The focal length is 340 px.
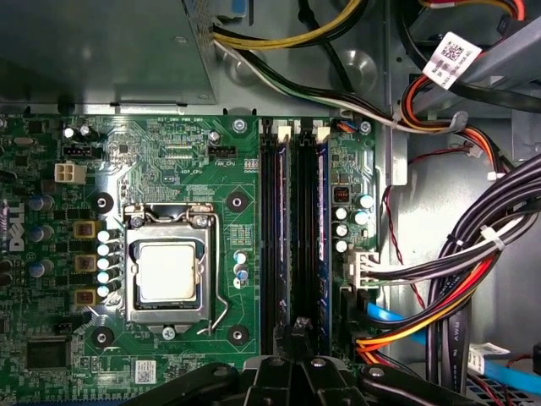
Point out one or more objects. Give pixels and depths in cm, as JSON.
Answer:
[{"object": "green motherboard", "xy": [169, 153], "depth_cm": 18.9}, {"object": "white tag", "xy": [451, 57], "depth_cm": 12.1}, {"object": "white logo", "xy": [13, 227], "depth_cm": 18.3}, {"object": "small coded sticker", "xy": [145, 370], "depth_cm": 18.5}]

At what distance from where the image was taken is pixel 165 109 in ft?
0.636

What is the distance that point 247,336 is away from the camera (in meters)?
0.188

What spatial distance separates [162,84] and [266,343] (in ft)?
0.484

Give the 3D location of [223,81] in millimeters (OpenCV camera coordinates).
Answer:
(-28, -76, 201)

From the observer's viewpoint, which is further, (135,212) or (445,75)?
(135,212)

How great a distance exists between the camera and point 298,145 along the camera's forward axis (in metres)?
0.187

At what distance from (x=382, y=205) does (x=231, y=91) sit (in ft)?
0.374

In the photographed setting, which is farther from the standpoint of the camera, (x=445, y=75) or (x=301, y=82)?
(x=301, y=82)

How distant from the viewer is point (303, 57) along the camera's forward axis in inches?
8.01

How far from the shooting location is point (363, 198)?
0.611ft

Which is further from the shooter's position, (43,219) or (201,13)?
(43,219)

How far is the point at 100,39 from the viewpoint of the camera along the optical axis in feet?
0.403

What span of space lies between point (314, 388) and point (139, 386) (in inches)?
5.36

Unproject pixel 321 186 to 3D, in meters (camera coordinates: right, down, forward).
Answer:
(0.027, -0.011, 0.175)

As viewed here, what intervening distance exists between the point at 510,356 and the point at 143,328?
229 millimetres

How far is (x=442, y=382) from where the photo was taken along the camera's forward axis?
0.466 feet

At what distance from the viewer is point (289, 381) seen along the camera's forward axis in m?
0.093
